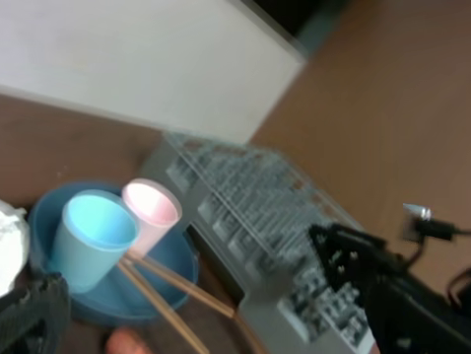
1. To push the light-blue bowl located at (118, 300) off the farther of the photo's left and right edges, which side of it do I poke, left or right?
left
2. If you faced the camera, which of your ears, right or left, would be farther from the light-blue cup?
left
